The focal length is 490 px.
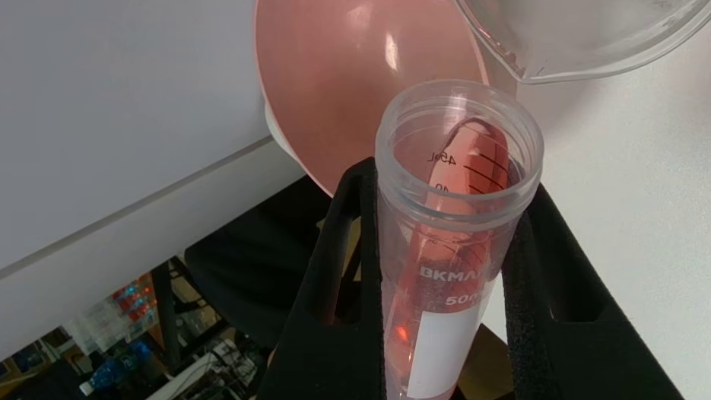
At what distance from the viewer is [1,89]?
0.855ft

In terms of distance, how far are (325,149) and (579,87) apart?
147 millimetres

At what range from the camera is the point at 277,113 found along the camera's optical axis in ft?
0.96

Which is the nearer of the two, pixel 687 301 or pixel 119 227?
pixel 687 301

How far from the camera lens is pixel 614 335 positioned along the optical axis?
72 millimetres

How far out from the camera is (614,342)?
71mm

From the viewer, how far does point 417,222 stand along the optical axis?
97 mm

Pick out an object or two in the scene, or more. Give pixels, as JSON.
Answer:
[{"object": "clear beaker", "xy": [598, 2]}]

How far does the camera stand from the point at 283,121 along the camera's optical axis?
0.963ft

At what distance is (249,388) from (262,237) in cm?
190.0

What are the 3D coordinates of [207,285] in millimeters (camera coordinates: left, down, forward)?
(290, 169, 1005)

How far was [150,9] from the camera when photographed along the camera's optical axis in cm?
29.1

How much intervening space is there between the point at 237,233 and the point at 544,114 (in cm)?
83.9

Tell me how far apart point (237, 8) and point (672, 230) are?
30.1 centimetres

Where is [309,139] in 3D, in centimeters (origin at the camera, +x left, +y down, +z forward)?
(2.7, -3.6, 29.8)

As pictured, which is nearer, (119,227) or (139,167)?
(139,167)

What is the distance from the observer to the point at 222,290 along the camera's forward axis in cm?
99.1

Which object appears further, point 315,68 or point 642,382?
point 315,68
